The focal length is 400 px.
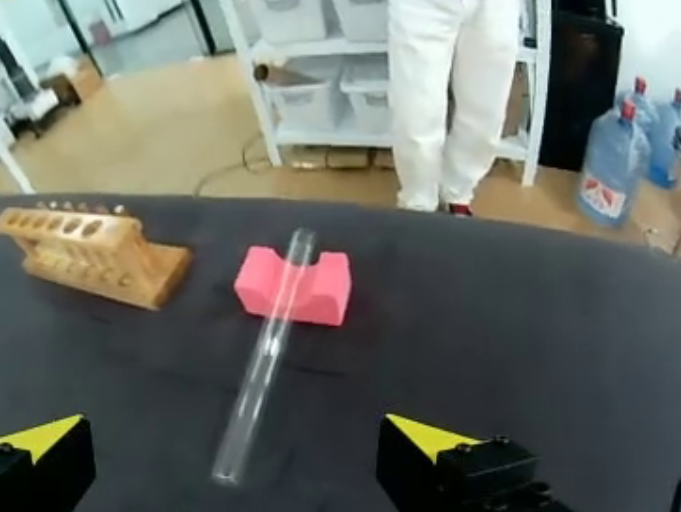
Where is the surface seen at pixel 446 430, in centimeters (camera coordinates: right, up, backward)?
(7.6, -11.3, -24.2)

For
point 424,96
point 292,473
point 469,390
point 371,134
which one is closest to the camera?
point 292,473

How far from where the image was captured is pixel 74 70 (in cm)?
302.8

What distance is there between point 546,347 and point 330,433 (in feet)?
0.58

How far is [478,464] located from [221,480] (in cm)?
21.6

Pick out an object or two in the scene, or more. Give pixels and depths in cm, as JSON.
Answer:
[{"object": "test tube", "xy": [262, 356], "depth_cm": 29.2}, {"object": "pink block", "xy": [298, 285], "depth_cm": 31.2}]

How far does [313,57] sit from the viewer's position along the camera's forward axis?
1.66m

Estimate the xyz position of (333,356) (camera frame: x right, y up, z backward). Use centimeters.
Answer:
(-0.4, -7.4, -28.8)

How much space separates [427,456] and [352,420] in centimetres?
18.5

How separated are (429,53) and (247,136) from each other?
136.8 cm

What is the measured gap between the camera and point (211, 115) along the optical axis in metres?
2.31

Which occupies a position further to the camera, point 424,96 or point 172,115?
point 172,115

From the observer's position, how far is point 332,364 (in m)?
0.28

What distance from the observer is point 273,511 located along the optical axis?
21.2 cm

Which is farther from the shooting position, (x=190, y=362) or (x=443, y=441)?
(x=190, y=362)

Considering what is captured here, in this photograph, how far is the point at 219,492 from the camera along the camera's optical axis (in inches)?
8.67

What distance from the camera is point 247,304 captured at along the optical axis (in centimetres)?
31.1

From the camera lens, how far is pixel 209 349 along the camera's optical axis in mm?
299
